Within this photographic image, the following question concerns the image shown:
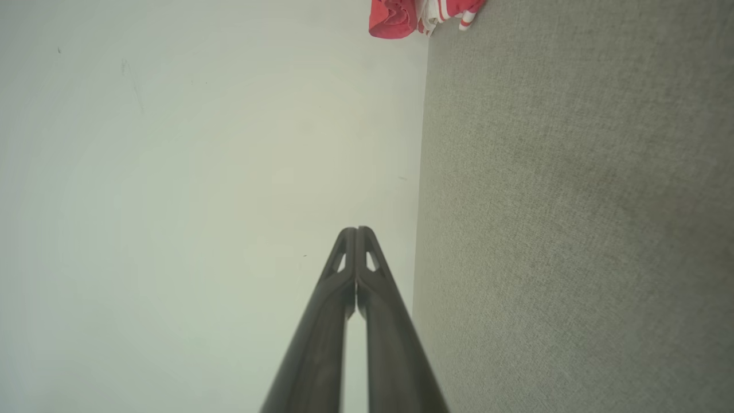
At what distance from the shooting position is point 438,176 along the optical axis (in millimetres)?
348

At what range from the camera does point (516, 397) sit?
20.5 cm

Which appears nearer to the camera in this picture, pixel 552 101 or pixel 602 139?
pixel 602 139

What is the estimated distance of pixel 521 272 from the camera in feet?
0.633

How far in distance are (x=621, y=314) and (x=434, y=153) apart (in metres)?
0.280

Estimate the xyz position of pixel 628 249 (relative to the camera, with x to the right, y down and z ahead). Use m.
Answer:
(0.118, 0.009, 0.123)

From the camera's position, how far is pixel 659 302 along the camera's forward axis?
11.1 centimetres

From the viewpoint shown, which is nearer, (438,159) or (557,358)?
(557,358)

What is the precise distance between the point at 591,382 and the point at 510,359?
6.8 cm

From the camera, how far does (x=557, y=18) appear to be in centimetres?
14.9

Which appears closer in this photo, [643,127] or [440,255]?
[643,127]

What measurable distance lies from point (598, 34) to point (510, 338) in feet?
0.634

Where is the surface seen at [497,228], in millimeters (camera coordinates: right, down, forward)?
(101, -1, 218)

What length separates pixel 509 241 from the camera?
0.203 m

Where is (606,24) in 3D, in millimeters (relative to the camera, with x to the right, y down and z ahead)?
(110, -95, 122)

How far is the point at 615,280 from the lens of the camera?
0.129 metres

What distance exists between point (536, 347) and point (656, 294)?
0.285ft

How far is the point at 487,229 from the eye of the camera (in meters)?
0.232

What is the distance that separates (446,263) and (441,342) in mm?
105

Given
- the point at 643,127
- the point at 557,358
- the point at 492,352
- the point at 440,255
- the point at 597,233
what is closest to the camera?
the point at 643,127

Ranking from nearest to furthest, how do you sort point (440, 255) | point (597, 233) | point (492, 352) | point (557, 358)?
point (597, 233) < point (557, 358) < point (492, 352) < point (440, 255)

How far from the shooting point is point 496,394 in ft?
0.756

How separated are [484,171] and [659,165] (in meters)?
0.130
